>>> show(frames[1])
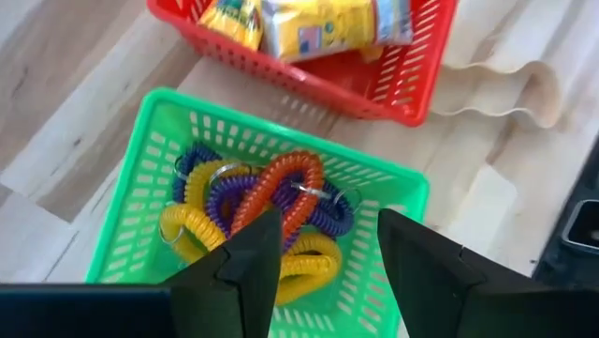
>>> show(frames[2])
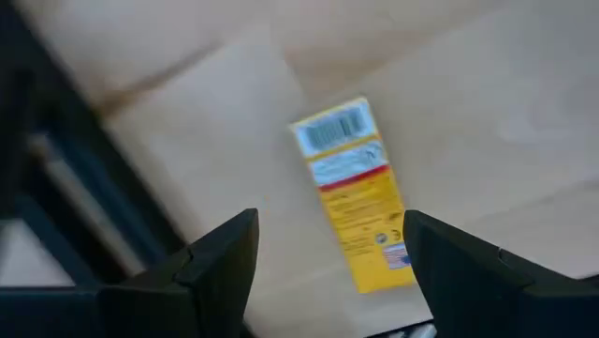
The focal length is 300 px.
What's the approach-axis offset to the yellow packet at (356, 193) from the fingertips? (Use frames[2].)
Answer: 3.1 cm
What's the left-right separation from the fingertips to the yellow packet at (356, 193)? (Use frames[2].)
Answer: 1.5 cm right
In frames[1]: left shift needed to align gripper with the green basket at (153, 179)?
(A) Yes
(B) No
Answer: A
